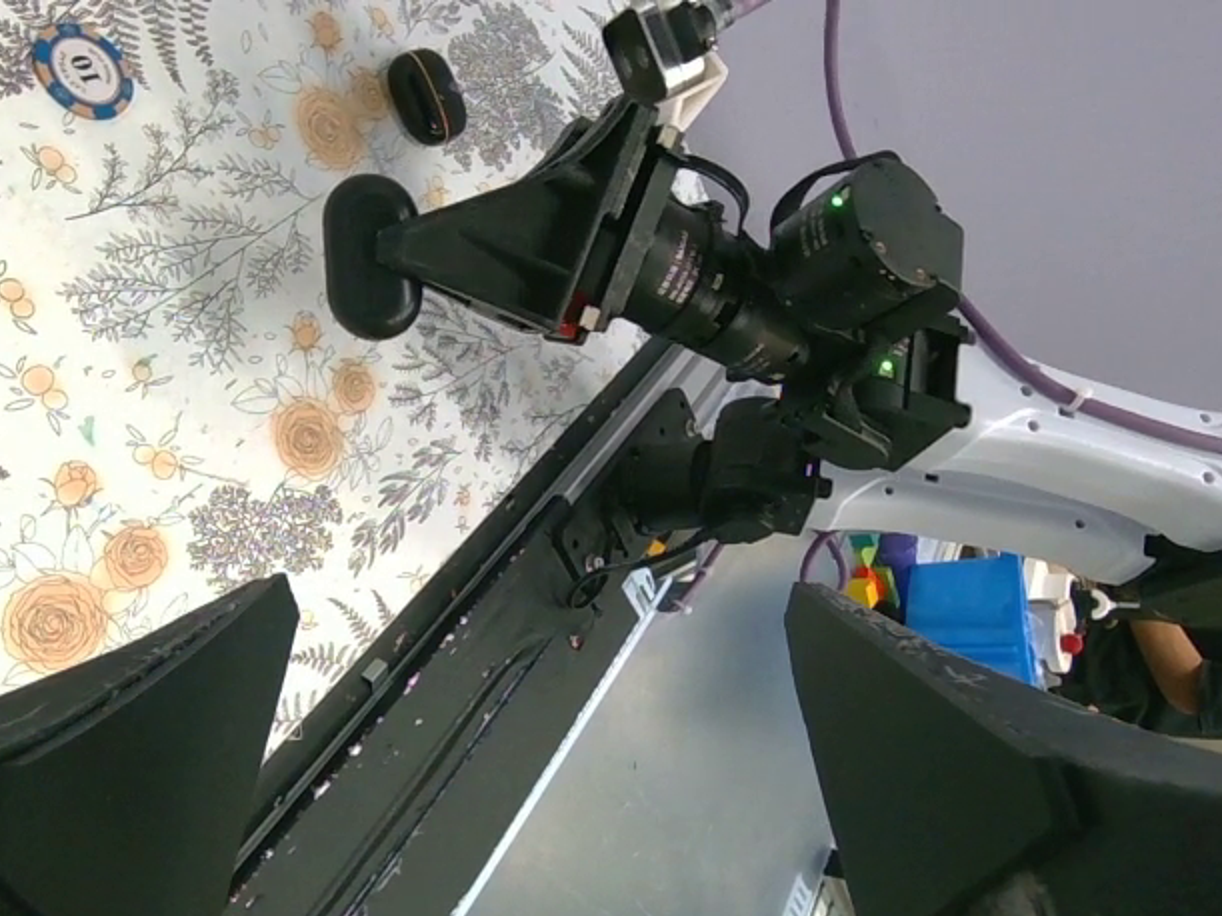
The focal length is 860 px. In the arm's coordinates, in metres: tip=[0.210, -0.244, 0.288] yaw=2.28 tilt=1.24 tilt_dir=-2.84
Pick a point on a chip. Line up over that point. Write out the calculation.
Chip: pixel (81, 69)
Going straight down, the gripper lands at: (3, 621)
Offset right in the image ≈ 0.003 m
Offset up in the image ≈ 0.237 m
Image right, in the arm's axes = (cos(yaw), sin(yaw)) = (cos(2.28), sin(2.28)) = (-0.651, 0.759)
Image up, in the arm's axes = (-sin(yaw), cos(yaw)) = (-0.759, -0.651)
Move = offset right * image right + offset up * image up = 0.003 * (-0.651, 0.759) + 0.237 * (-0.759, -0.651) = (-0.182, -0.152) m
New position = tip + move = (0.210, -0.244) + (-0.182, -0.152) = (0.028, -0.396) m
Distance to move = sqrt((-0.182)^2 + (-0.152)^2) = 0.237 m
Lined up already (within 0.02 m)? 0.237 >= 0.02, so no
